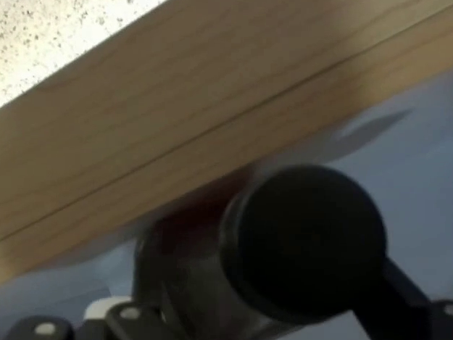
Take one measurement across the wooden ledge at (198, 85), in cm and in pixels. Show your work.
Physical size ~ 6.6 cm
Opposite edges: (160, 5), (238, 166)
Apparent size = sqrt((238 - 160)**2 + (166 - 5)**2) = 179 px
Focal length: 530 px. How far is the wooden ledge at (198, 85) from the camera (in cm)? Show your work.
Distance = focal length * physical size / apparent size = 530 * 6.6 / 179 = 19.5 cm
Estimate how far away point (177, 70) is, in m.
0.195
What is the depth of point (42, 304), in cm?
39.1
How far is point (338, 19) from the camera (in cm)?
17.5
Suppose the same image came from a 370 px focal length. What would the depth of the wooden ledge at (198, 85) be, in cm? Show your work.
Distance = focal length * physical size / apparent size = 370 * 6.6 / 179 = 13.6 cm
